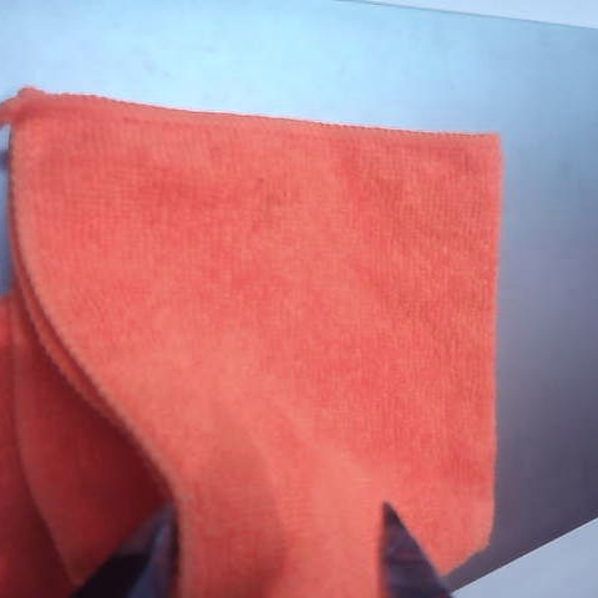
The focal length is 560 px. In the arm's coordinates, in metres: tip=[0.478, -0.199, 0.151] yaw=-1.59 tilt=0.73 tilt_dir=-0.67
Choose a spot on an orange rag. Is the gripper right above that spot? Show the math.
Orange rag: pixel (242, 330)
Spot straight below the gripper: (184, 454)
Offset right in the picture ≈ 0.018 m
Offset up in the picture ≈ 0.032 m
Picture right, in the arm's axes = (cos(yaw), sin(yaw)) = (cos(-1.59), sin(-1.59)) = (-0.019, -1.000)
Picture up, in the arm's axes = (-sin(yaw), cos(yaw)) = (1.000, -0.019)
Move = offset right · picture right + offset up · picture up = 0.018 · (-0.019, -1.000) + 0.032 · (1.000, -0.019) = (0.032, -0.019) m
Goal = tip + move = (0.478, -0.199) + (0.032, -0.019) = (0.510, -0.218) m
Length of the move = √(0.032² + (-0.019)²) = 0.037 m
Lined up (within 0.02 m)? 0.037 ≥ 0.02, so no
